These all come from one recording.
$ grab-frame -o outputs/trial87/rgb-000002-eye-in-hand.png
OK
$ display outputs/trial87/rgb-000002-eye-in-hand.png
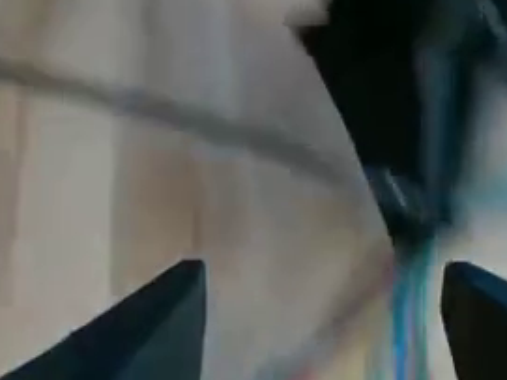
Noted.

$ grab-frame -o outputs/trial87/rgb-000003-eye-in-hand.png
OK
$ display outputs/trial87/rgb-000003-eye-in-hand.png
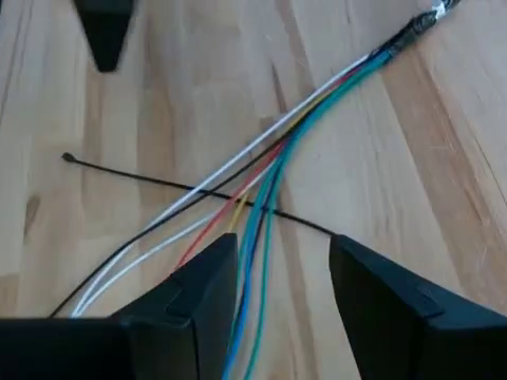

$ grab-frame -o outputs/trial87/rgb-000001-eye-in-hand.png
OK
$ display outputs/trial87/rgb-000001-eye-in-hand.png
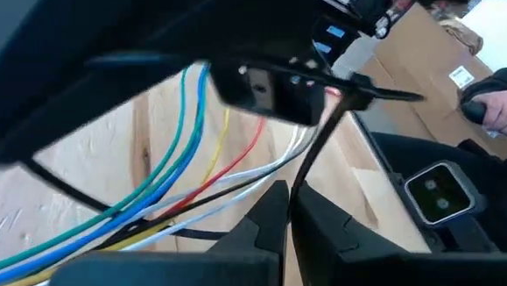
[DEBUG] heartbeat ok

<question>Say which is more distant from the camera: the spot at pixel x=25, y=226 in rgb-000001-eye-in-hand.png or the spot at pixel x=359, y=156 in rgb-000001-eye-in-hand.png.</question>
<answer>the spot at pixel x=359, y=156 in rgb-000001-eye-in-hand.png</answer>
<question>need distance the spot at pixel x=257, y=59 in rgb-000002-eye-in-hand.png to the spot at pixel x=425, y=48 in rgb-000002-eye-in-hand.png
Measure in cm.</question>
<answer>9.3cm</answer>
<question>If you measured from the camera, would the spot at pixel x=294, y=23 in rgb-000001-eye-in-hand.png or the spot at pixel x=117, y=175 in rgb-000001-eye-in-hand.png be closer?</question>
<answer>the spot at pixel x=294, y=23 in rgb-000001-eye-in-hand.png</answer>
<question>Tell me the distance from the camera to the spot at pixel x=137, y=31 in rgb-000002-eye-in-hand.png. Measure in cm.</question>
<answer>24.2cm</answer>
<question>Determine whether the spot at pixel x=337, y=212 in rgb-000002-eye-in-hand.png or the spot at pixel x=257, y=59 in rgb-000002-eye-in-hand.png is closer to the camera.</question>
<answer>the spot at pixel x=337, y=212 in rgb-000002-eye-in-hand.png</answer>
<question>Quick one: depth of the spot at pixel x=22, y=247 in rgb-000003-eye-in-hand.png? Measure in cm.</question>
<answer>23.1cm</answer>
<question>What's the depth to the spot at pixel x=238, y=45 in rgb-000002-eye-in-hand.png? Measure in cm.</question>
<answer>25.1cm</answer>
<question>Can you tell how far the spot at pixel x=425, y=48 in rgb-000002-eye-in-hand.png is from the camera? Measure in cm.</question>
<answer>17.1cm</answer>
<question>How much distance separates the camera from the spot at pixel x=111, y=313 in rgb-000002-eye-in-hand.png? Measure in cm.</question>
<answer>8.1cm</answer>
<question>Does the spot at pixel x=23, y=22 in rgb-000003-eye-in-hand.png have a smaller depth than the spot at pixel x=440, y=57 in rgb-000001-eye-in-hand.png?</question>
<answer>yes</answer>
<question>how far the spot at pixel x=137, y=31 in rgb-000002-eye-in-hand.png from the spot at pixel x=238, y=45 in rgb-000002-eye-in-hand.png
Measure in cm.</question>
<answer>4.1cm</answer>
